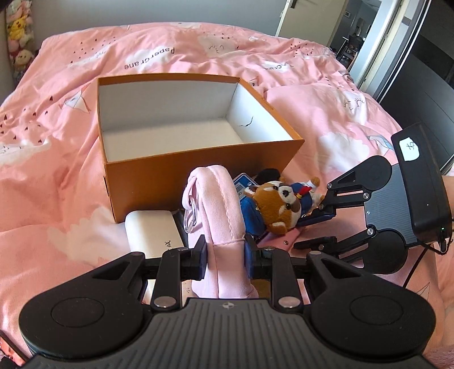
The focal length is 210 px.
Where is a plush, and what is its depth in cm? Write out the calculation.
Position in the image: (273, 206)
Edges: (280, 180), (285, 233)
Size in pixels = √((285 − 280)² + (233 − 180)²) = 53 px
Real size ≈ 7.0 cm
Distance from the camera = focal length × real size / size in pixels = 210 × 7.0 / 53 = 27.7 cm
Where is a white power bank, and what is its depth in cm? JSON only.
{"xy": [152, 232], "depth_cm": 23.6}
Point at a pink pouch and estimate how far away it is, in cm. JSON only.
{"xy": [210, 197], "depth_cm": 14.4}
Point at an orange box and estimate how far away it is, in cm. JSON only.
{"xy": [164, 126], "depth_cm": 42.6}
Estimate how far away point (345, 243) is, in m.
0.19
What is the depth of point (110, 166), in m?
0.18
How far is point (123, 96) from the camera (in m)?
0.33
